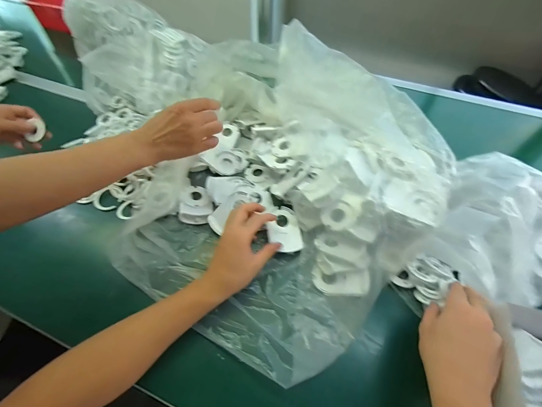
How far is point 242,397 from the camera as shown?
0.380 metres

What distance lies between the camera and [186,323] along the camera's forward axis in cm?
32.9

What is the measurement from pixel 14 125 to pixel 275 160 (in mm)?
528

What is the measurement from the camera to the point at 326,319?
36.7 cm

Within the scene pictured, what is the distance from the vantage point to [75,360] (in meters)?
0.280

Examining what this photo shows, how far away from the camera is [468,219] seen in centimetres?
36.5

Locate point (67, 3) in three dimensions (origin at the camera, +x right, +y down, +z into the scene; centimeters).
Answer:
(-52.3, -51.3, 65.3)

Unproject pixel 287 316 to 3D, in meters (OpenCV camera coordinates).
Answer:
(0.024, 0.162, 0.363)

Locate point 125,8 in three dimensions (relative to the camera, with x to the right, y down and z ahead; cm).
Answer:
(-41.2, -55.1, 72.0)

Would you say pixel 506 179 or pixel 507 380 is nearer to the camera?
pixel 507 380

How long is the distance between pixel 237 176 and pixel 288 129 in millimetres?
141

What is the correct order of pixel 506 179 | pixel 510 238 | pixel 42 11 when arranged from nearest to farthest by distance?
pixel 510 238
pixel 506 179
pixel 42 11

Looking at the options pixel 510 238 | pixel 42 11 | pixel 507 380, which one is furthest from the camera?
pixel 42 11

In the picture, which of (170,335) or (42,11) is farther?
(42,11)

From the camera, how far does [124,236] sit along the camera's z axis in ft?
1.360

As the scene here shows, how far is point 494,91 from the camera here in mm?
1369

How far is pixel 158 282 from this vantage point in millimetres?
386

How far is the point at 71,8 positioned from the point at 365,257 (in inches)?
36.41

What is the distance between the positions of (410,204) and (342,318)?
0.209m

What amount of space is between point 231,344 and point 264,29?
3.068 feet

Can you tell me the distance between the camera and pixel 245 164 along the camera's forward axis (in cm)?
55.8

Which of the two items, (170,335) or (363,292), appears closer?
(170,335)

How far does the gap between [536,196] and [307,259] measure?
356mm
